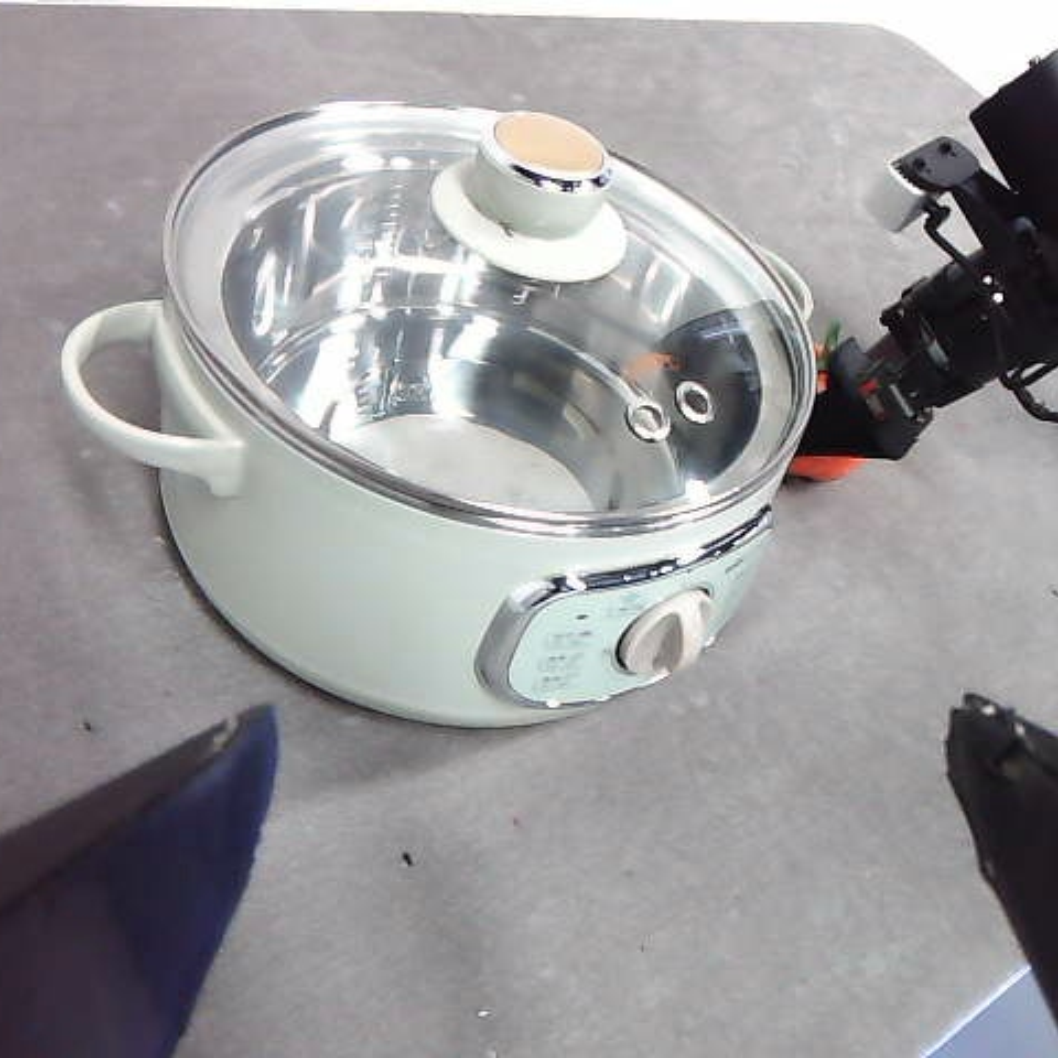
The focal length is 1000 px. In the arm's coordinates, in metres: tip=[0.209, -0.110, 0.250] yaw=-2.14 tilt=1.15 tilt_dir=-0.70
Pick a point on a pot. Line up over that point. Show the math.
Pot: pixel (486, 391)
Where the gripper would land: below the picture
Gap right in the picture ≈ -0.011 m
Gap up in the picture ≈ 0.322 m
Picture right, in the arm's axes = (cos(yaw), sin(yaw)) = (cos(-2.14), sin(-2.14)) = (-0.539, -0.842)
Picture up, in the arm's axes = (-sin(yaw), cos(yaw)) = (0.842, -0.539)
Move = gap right * picture right + gap up * picture up = -0.011 * (-0.539, -0.842) + 0.322 * (0.842, -0.539) = (0.277, -0.164) m
New position = tip + move = (0.209, -0.110) + (0.277, -0.164) = (0.486, -0.274) m
Length of the move = sqrt(0.277^2 + (-0.164)^2) = 0.322 m
Lined up to begin with (within 0.02 m)? 0.322 >= 0.02, so no
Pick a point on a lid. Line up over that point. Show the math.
Lid: pixel (598, 375)
Where the gripper would land: below the picture
Gap right in the picture ≈ 0.038 m
Gap up in the picture ≈ 0.306 m
Picture right, in the arm's axes = (cos(yaw), sin(yaw)) = (cos(-2.14), sin(-2.14)) = (-0.539, -0.842)
Picture up, in the arm's axes = (-sin(yaw), cos(yaw)) = (0.842, -0.539)
Move = gap right * picture right + gap up * picture up = 0.038 * (-0.539, -0.842) + 0.306 * (0.842, -0.539) = (0.237, -0.197) m
New position = tip + move = (0.209, -0.110) + (0.237, -0.197) = (0.446, -0.307) m
Length of the move = sqrt(0.237^2 + (-0.197)^2) = 0.308 m
Lined up to begin with (within 0.02 m)? 0.308 >= 0.02, so no
